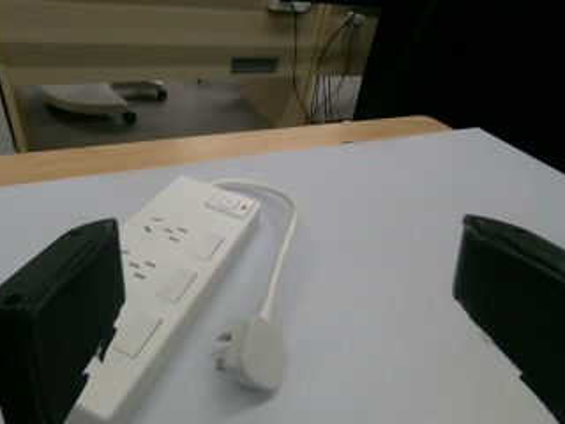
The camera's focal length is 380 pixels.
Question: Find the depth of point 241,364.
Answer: 20.9 centimetres

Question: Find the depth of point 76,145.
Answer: 153.6 centimetres

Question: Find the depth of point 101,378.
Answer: 19.2 centimetres

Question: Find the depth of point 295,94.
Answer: 181.4 centimetres

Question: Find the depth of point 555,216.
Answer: 48.7 centimetres

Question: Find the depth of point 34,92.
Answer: 184.8 centimetres

